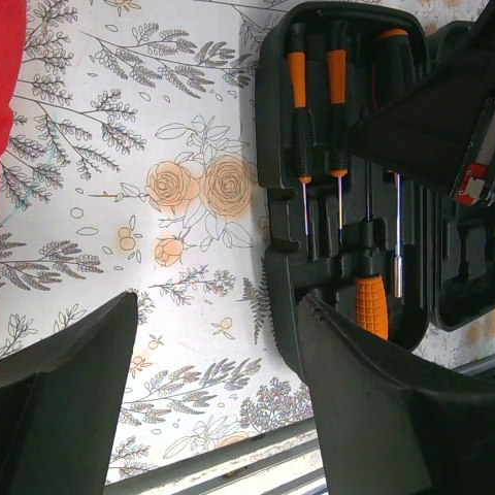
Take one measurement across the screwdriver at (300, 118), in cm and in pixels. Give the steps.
Actual span ≈ 12.7 cm
Endpoints: (294, 24), (309, 235)
Span in pixels = √((309 − 294)² + (235 − 24)²) = 212 px
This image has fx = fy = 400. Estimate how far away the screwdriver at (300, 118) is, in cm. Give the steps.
Depth = focal length × actual span / span in pixels = 400 × 12.7 / 212 = 24.0 cm
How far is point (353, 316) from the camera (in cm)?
29.7
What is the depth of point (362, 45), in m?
0.285
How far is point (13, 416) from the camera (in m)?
0.065
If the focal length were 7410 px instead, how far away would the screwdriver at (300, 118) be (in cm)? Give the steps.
Depth = focal length × actual span / span in pixels = 7410 × 12.7 / 212 = 443.9 cm
